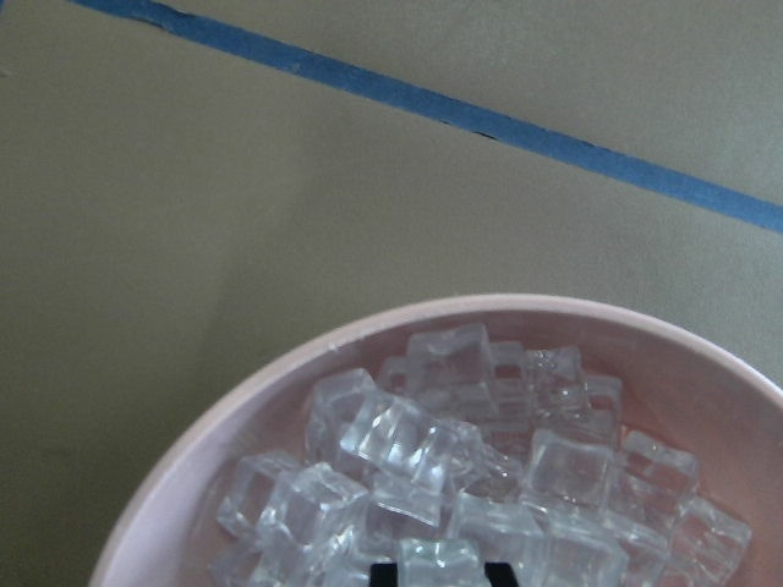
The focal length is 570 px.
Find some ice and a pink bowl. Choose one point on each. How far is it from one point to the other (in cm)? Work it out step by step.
Ice: pixel (444, 563), depth ≈ 14.7 cm
Pink bowl: pixel (691, 394), depth ≈ 15.6 cm
Gap in the image plane ≈ 8.1 cm
Depth gap = 15.6 − 14.7 = 0.9 cm
Straight-line distance = √(gap in the image plane² + depth gap²) = √(8.1² + 0.9²) = 8.1 cm
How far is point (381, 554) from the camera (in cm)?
16.6
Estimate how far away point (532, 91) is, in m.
0.218
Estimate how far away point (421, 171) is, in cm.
21.8
